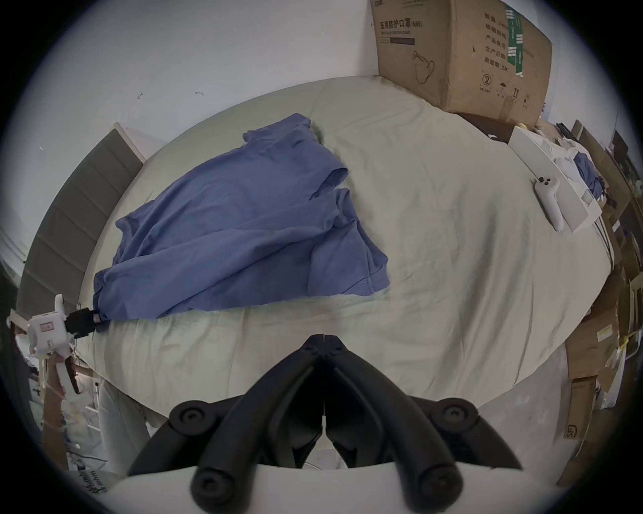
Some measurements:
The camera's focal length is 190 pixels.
From where the picture was taken, the surface at (388, 320) is about 164 millimetres away.
In this image, the depth of the surface at (395, 212) is roughly 218 millimetres.
The surface at (406, 287) is at a depth of 175 millimetres.
